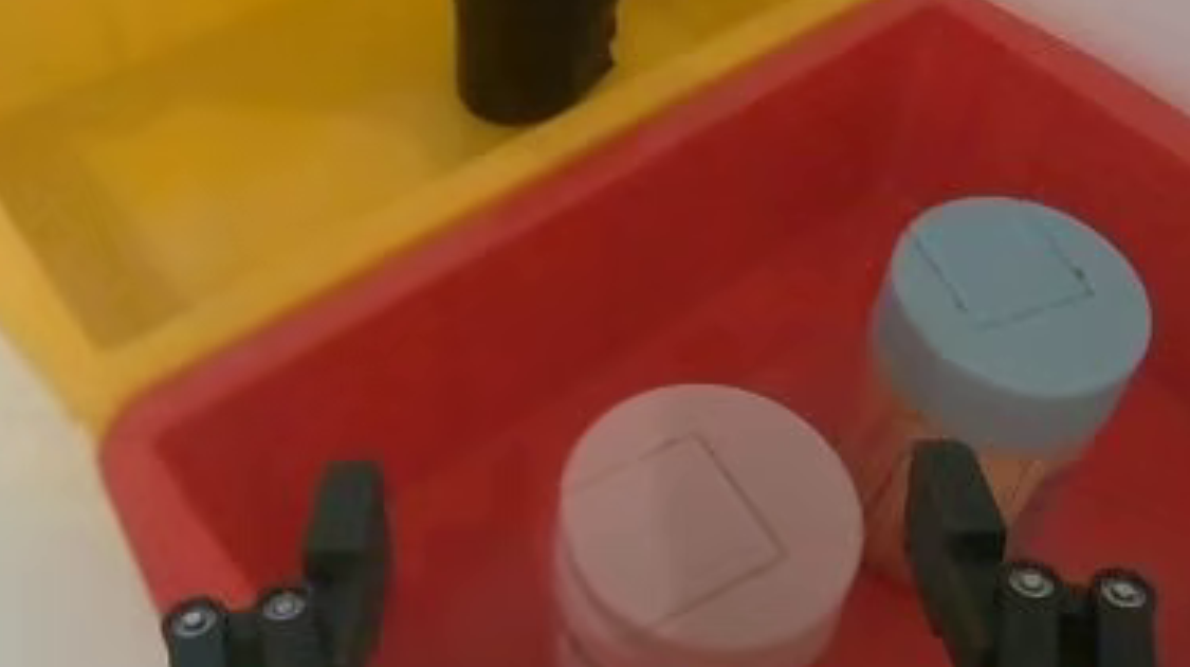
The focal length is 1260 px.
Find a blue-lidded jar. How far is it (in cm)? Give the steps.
Pixel: (1007, 319)
Opposite edges: (872, 356), (1097, 431)
Span in pixels = √((1097 − 872)² + (431 − 356)²) = 237 px
Actual span ≈ 4.4 cm
Distance from the camera = focal length × actual span / span in pixels = 1260 × 4.4 / 237 = 23.4 cm
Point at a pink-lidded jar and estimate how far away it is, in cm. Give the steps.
Pixel: (712, 541)
Opposite edges: (556, 559), (861, 559)
Span in pixels = 861 − 556 = 305 px
Actual span ≈ 4.9 cm
Distance from the camera = focal length × actual span / span in pixels = 1260 × 4.9 / 305 = 20.2 cm
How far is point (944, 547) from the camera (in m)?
0.156
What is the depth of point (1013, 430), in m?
0.233
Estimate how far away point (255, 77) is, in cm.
39.6
